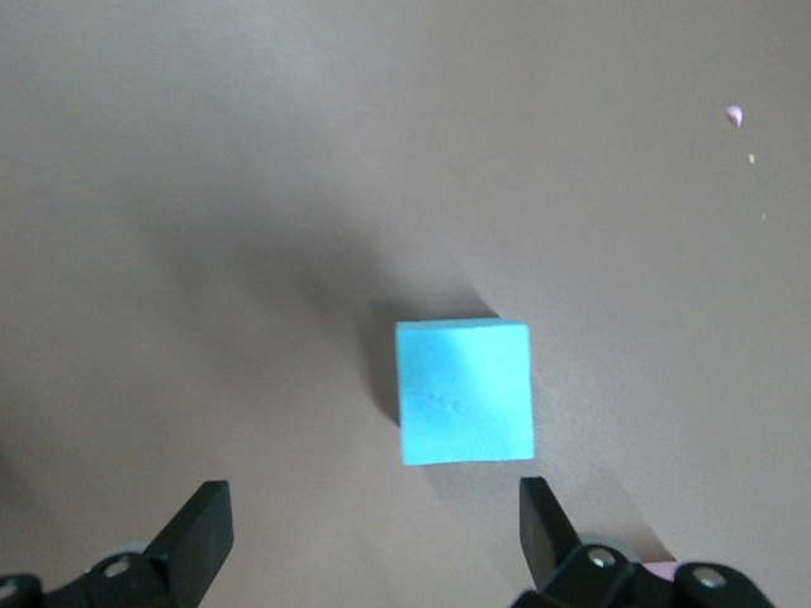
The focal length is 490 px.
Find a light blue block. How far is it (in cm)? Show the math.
Position in the image: (463, 370)
Opposite edges: (399, 393), (529, 387)
Span in pixels = √((529 − 399)² + (393 − 387)²) = 130 px
Physical span ≈ 5.6 cm
Depth = focal length × physical span / span in pixels = 490 × 5.6 / 130 = 21.1 cm
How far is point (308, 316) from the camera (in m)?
0.27
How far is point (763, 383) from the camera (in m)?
0.27
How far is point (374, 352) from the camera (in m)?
0.27
